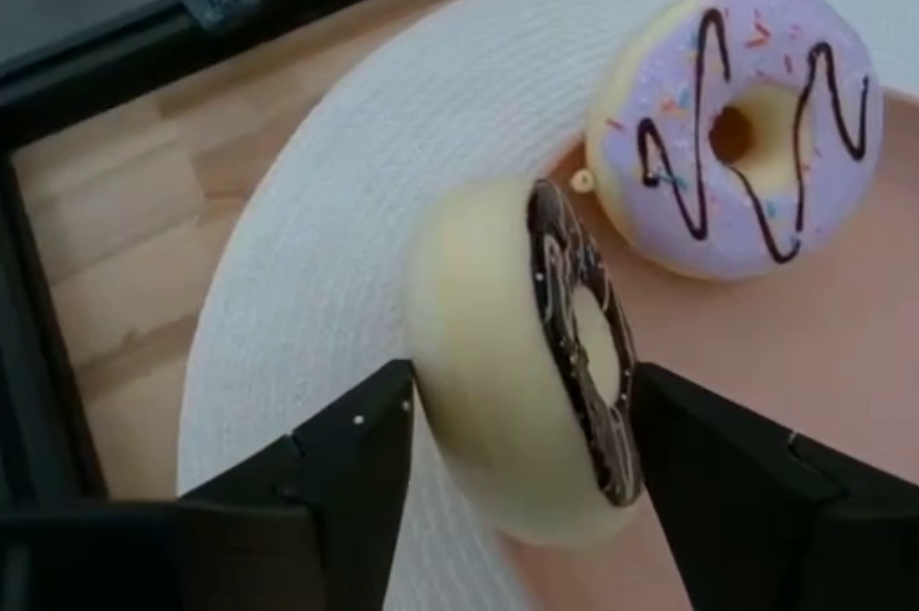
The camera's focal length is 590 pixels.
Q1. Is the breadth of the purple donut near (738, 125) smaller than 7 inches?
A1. yes

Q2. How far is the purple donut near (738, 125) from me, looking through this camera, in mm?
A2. Depth: 164 millimetres.

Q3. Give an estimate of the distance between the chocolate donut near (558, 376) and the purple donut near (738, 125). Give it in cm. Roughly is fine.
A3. 11 centimetres

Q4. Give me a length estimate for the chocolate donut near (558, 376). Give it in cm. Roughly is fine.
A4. 7 centimetres.

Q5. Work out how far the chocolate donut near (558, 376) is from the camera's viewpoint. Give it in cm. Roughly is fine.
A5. I'd estimate 9 centimetres.

